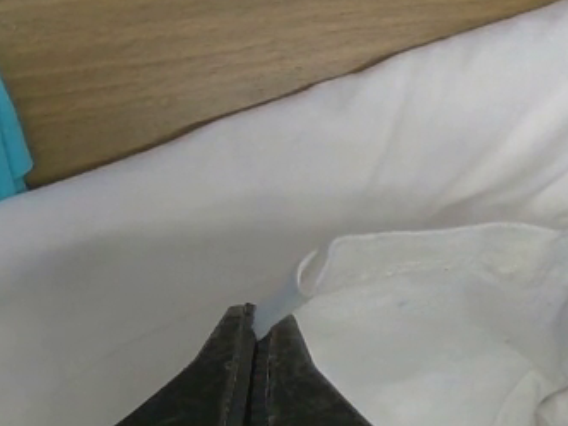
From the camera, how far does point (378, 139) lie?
0.238 meters

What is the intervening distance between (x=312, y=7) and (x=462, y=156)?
78 millimetres

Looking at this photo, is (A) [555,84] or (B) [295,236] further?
(A) [555,84]

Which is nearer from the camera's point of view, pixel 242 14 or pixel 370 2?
pixel 242 14

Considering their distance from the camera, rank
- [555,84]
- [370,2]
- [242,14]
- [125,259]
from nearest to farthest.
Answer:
[125,259] < [242,14] < [370,2] < [555,84]

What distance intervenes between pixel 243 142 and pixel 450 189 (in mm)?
86

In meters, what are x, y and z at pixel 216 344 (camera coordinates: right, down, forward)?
(-0.012, 0.023, 0.117)

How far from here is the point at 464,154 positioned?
254mm

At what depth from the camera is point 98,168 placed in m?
0.196

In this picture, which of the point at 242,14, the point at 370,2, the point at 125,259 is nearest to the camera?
the point at 125,259

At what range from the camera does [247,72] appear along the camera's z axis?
0.227m

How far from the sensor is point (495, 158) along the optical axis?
0.261 m

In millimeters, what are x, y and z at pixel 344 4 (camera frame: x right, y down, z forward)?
(22, -74, 240)

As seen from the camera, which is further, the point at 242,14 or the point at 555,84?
the point at 555,84

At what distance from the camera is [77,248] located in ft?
0.638

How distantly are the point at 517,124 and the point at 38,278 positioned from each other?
18.6 centimetres

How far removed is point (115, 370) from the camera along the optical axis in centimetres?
20.9

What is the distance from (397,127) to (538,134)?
6.7 cm

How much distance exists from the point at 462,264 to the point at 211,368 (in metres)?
0.164

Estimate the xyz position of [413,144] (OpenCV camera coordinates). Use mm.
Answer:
(47, -25, 245)

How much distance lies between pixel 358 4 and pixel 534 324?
0.476 feet

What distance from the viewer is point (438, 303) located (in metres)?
0.256

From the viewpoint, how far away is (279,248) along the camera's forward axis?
22.7cm
